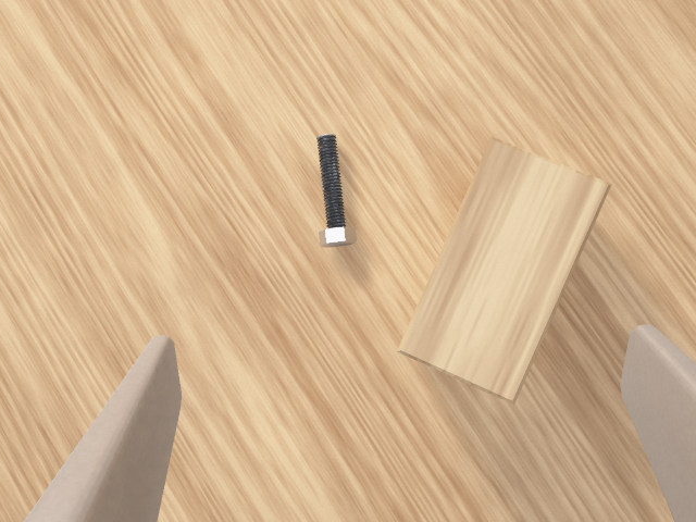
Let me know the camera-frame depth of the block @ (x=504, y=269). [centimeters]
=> 24.1 centimeters
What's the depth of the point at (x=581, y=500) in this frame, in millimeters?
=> 287 millimeters
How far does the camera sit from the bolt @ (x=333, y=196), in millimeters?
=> 296 millimeters
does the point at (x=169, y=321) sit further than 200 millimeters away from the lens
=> yes
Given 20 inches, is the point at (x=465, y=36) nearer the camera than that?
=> yes
